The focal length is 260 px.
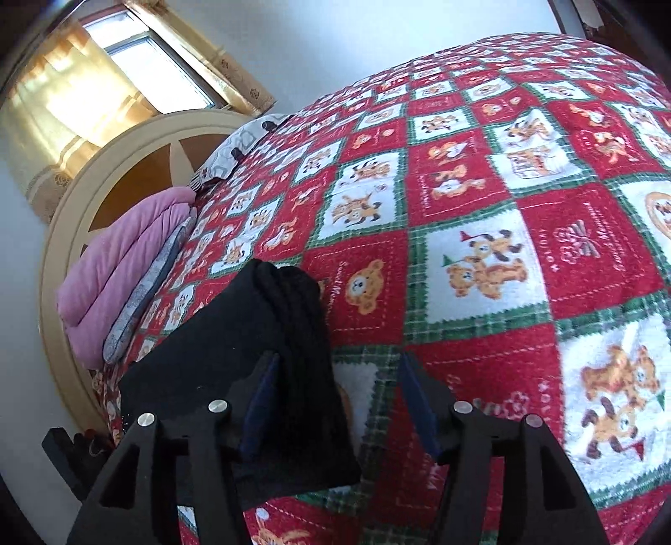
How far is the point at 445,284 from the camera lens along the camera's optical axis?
141 mm

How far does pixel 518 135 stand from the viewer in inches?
6.92

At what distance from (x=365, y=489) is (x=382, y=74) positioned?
111.4 cm

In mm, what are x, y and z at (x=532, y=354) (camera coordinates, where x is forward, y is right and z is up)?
(93, 91, -31)

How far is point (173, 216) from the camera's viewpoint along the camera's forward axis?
23.33 inches

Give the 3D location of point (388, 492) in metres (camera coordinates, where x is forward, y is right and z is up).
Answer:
(0.090, 0.023, -0.094)

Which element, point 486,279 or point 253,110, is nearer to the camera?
point 486,279

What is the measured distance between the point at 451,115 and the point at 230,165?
80.2cm

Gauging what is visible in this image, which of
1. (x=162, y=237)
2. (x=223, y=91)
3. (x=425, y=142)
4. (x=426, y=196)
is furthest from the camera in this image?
(x=223, y=91)

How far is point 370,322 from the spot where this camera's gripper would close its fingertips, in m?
0.03

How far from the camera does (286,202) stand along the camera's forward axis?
13.33 inches

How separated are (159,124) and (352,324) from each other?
1361 mm

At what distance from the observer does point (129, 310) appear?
1.534 ft

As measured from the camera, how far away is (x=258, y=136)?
941mm

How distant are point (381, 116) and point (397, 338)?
1.282ft

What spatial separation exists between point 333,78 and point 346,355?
2.21 metres

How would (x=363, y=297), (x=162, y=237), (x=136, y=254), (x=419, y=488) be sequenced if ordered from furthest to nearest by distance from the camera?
(x=162, y=237) → (x=136, y=254) → (x=363, y=297) → (x=419, y=488)

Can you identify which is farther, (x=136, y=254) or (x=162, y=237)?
(x=162, y=237)

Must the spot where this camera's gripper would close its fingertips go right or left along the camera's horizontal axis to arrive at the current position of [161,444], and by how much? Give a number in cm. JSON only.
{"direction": "left", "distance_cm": 5.5}

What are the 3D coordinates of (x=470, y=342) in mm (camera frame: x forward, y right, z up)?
(114, 66, -27)

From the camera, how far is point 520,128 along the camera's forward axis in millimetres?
177

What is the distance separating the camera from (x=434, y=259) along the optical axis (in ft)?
0.51

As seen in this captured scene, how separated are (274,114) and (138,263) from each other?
0.96 metres

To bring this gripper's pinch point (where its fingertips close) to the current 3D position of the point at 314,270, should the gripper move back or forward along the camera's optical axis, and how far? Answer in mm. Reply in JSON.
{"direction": "forward", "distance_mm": 78}

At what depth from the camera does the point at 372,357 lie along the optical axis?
138mm

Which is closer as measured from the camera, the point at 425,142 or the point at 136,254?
the point at 425,142

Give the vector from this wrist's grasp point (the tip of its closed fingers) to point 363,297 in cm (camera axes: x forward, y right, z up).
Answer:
(3.7, 1.5, 3.1)
